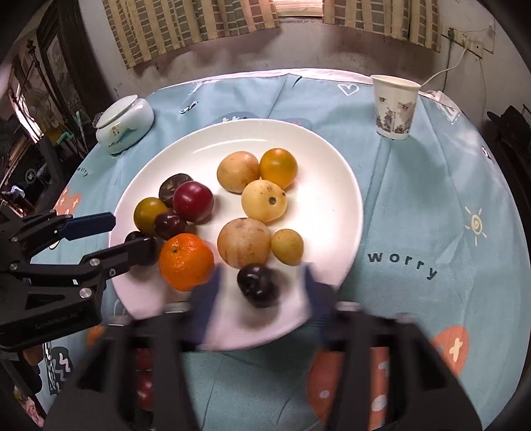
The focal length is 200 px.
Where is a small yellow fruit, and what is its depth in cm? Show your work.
Position in the image: (286, 243)
Edge pixels: (287, 228), (287, 264)
Apparent span = 264 - 228 = 36 px
Real span ~ 2.7 cm
Depth = focal length * real span / apparent span = 200 * 2.7 / 36 = 15.0 cm
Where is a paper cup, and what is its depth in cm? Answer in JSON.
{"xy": [395, 94], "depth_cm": 17.7}
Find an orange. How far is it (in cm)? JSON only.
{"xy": [185, 258], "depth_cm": 13.8}
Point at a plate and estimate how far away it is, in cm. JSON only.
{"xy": [325, 205], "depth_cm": 17.9}
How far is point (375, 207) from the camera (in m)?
0.180
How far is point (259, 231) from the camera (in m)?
0.148
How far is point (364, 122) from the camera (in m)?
0.251
